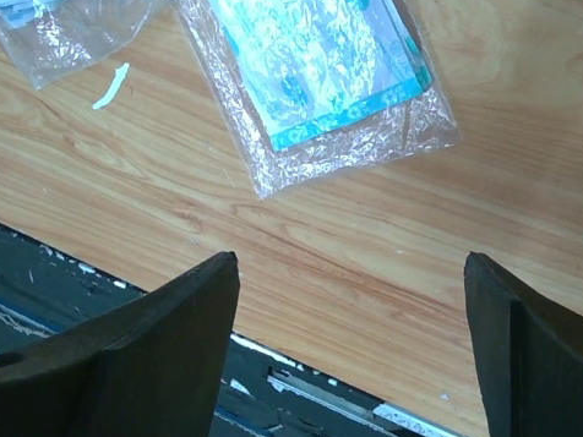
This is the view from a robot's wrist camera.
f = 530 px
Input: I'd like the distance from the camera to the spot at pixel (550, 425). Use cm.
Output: 7.5 cm
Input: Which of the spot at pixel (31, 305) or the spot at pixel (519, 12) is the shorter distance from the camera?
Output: the spot at pixel (519, 12)
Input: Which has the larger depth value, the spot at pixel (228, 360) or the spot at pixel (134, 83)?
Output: the spot at pixel (228, 360)
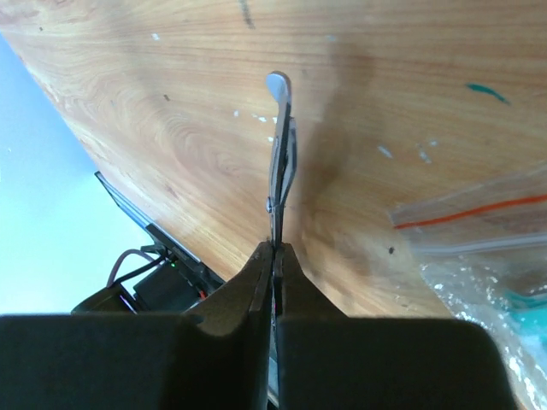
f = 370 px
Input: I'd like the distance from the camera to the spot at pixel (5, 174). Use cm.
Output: 56.4 cm
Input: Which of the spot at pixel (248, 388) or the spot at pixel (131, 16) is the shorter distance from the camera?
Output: the spot at pixel (248, 388)
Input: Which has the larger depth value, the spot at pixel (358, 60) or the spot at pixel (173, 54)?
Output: the spot at pixel (173, 54)
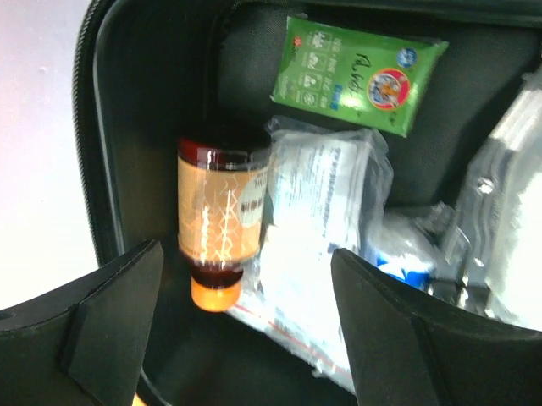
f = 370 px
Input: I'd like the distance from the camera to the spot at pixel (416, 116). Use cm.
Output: 15.5 cm
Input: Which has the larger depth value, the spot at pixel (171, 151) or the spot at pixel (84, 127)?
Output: the spot at pixel (171, 151)
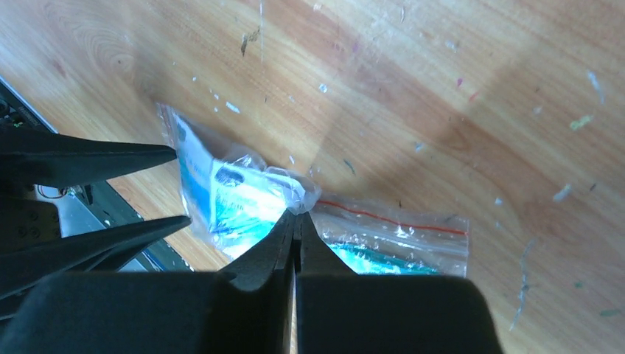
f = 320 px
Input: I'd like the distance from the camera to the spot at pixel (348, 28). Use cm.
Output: 9.9 cm
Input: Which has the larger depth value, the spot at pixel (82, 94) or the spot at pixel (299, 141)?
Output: the spot at pixel (82, 94)
